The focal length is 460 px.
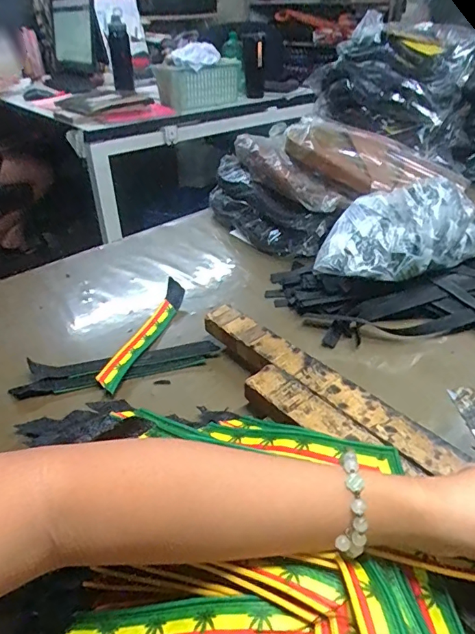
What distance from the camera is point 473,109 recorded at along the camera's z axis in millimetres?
938

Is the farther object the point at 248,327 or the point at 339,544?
the point at 248,327

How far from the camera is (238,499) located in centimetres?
25.8

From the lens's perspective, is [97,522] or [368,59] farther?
[368,59]

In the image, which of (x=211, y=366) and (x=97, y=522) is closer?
(x=97, y=522)

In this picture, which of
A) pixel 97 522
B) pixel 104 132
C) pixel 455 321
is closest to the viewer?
pixel 97 522

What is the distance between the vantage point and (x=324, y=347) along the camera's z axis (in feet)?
1.82

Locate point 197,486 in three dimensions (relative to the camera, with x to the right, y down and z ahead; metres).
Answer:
(-0.022, 0.094, 0.258)

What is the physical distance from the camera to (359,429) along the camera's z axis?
1.291 ft

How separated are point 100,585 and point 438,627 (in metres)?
0.22

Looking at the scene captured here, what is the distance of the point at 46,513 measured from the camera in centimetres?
23.0

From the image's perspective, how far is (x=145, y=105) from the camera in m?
1.54

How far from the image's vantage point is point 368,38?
2.920 feet

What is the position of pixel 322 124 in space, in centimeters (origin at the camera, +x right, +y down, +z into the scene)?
(14.2, -32.1, 77.2)

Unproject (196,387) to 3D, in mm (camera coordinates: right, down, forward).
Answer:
(-45, 77, 503)

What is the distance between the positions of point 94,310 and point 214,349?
212 mm

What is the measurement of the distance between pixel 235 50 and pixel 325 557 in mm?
1820

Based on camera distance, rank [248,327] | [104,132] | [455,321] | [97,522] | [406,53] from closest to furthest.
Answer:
[97,522] → [248,327] → [455,321] → [406,53] → [104,132]

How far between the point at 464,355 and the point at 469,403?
149mm

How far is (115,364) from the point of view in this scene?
516 millimetres

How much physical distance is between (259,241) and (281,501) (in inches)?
21.42

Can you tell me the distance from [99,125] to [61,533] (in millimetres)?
1453

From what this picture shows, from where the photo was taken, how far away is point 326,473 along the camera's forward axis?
0.28m
